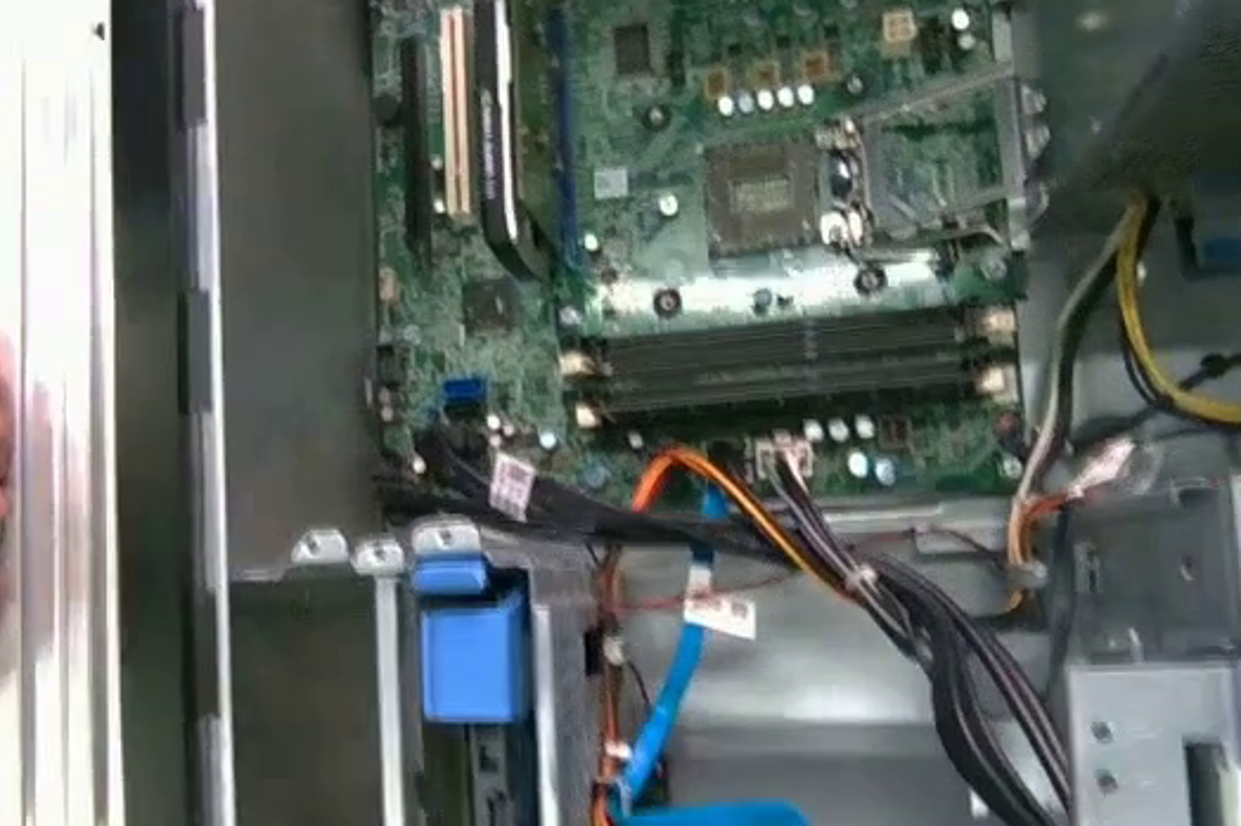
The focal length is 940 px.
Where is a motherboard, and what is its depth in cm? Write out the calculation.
Position in the image: (706, 195)
Edges: (377, 222), (1026, 222)
Size in the image = 1026 - 377 = 649 px
True size: about 25.3 cm
Depth = focal length * true size / size in the image = 940 * 25.3 / 649 = 36.6 cm
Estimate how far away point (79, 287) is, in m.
0.455
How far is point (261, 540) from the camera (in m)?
0.265
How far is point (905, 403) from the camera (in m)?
0.340
